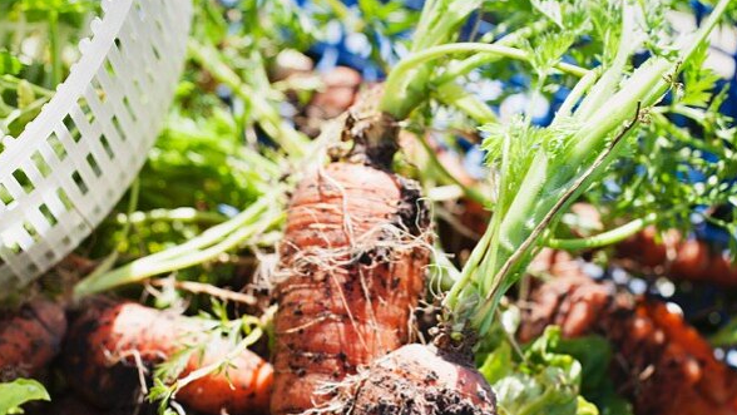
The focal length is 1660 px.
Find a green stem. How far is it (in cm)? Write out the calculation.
Location: (193, 248)
Opposite edges: (77, 295), (283, 212)
Apparent size = √((283 - 77)² + (295 - 212)²) = 222 px
Physical size ≈ 7.7 cm
Distance = focal length · physical size / apparent size = 1660 · 7.7 / 222 = 57.6 cm
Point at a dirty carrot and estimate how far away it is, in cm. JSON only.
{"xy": [312, 360], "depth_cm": 52.6}
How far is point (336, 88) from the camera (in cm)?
67.8
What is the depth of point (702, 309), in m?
0.661
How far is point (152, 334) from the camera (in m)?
0.547
